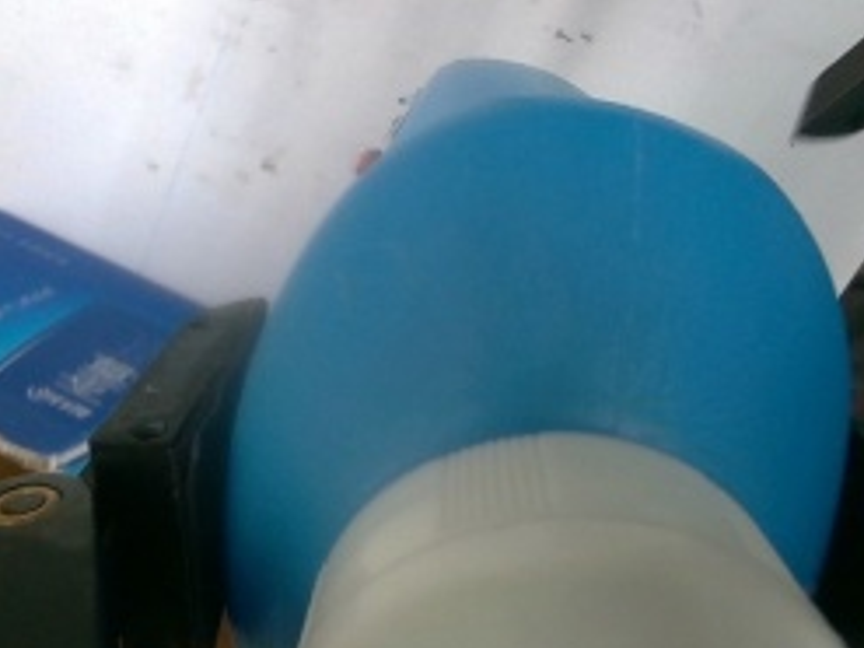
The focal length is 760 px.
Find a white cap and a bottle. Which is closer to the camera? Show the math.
White cap: at (554, 586), depth: about 4.8 cm
Bottle: at (554, 324), depth: about 6.8 cm
Comparison: 4.8 < 6.8
Closer to the camera: white cap
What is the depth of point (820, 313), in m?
0.074
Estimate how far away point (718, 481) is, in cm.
6.7
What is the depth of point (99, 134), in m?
0.366
